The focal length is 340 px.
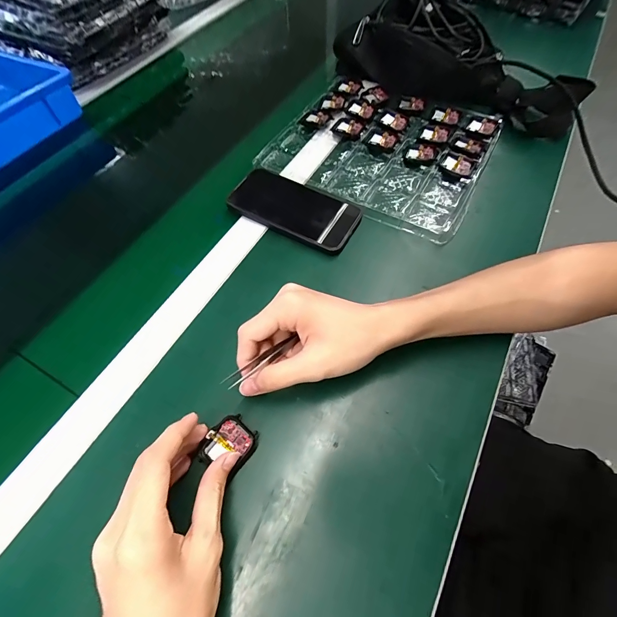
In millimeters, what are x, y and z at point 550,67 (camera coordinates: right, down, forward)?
(564, -561, 785)

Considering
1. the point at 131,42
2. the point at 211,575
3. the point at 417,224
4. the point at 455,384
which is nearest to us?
the point at 211,575

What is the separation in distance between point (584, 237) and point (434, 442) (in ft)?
2.03

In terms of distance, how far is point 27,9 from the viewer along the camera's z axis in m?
0.52

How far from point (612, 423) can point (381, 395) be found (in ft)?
2.28

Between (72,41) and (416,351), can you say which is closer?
(416,351)

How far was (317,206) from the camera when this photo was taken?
43.1 cm

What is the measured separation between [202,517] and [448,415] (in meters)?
0.22

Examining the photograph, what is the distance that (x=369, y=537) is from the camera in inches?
10.36

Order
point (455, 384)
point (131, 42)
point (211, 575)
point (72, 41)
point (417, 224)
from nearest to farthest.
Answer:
point (211, 575), point (455, 384), point (417, 224), point (72, 41), point (131, 42)

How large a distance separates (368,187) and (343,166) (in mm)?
52

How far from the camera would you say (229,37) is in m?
0.87

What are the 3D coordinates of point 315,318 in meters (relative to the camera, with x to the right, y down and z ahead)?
(0.006, 0.008, 0.279)

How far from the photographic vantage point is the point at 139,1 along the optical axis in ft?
2.06

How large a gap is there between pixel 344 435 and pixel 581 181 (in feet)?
1.98

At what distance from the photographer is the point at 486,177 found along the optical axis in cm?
46.1

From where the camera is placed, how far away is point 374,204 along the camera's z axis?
433 millimetres

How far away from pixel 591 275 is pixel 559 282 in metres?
0.03

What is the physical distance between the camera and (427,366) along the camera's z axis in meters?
0.32

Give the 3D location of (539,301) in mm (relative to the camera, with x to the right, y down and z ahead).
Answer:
(212, -6, 309)

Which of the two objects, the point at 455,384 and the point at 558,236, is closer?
the point at 455,384

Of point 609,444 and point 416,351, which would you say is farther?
point 609,444

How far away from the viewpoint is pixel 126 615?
0.19 meters
